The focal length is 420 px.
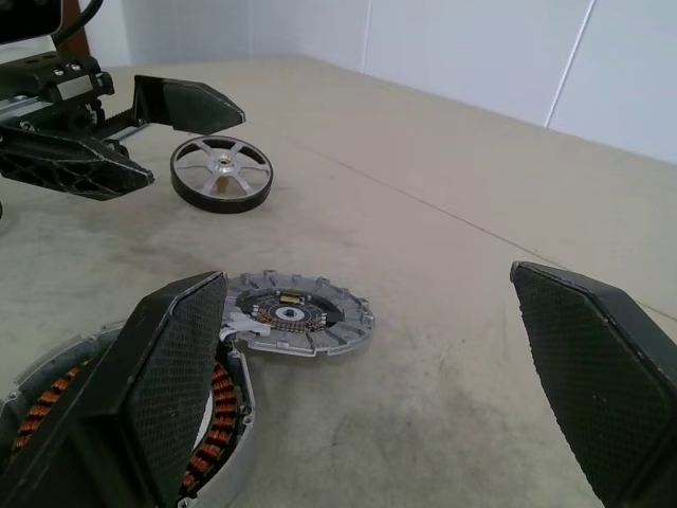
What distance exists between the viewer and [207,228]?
11.96 inches

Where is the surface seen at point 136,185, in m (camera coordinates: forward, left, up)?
(0.193, 0.091, 0.031)

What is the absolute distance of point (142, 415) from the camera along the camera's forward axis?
6.0 cm

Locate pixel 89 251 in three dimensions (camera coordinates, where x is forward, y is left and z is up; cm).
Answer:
(26.2, 15.3, 0.1)

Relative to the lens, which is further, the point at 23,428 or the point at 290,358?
the point at 290,358

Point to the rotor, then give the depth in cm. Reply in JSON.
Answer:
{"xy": [220, 176], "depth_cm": 30.4}

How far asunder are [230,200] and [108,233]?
0.085 meters

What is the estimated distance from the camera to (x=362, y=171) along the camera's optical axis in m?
0.420

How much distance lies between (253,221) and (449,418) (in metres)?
0.200

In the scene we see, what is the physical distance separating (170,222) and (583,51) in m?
0.643

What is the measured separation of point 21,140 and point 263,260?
0.145 metres

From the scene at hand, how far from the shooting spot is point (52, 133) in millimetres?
189

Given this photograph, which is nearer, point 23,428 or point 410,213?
point 23,428

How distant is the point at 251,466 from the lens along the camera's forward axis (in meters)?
0.163

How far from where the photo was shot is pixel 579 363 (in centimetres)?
7.5

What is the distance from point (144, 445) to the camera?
0.061 m

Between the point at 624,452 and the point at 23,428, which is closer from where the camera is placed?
the point at 624,452

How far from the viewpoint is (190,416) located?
7.8 centimetres
